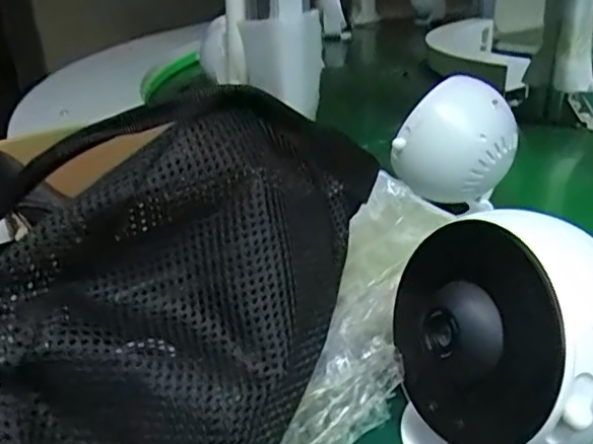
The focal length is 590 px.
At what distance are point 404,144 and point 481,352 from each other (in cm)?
28.2

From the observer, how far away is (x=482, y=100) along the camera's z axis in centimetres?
49.8

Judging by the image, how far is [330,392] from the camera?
276 mm

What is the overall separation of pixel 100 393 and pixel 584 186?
0.788m

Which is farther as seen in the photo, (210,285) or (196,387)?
(210,285)

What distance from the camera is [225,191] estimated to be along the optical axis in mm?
255

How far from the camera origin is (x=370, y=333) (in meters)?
0.299

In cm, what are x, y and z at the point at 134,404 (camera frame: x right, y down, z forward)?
(-5.7, 6.4, 20.8)

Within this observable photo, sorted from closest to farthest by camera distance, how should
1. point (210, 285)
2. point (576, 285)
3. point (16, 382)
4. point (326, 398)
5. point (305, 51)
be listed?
point (16, 382), point (576, 285), point (210, 285), point (326, 398), point (305, 51)

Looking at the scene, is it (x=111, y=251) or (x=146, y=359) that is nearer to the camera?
(x=146, y=359)

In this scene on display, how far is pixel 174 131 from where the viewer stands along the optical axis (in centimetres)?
25.7

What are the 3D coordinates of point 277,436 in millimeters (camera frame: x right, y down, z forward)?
(-8, 87, 240)

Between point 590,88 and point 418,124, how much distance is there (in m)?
0.410

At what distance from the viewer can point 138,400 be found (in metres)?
0.209

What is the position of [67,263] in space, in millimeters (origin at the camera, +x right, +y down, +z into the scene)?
(-92, 17, 239)

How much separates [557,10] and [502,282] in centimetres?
64.2

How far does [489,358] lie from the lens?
0.238 metres

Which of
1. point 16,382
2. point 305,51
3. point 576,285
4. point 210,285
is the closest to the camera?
point 16,382

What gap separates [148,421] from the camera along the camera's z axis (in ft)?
0.687

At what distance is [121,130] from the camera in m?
0.272

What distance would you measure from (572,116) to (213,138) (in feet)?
2.147

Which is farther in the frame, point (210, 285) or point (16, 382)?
point (210, 285)

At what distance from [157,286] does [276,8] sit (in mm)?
317
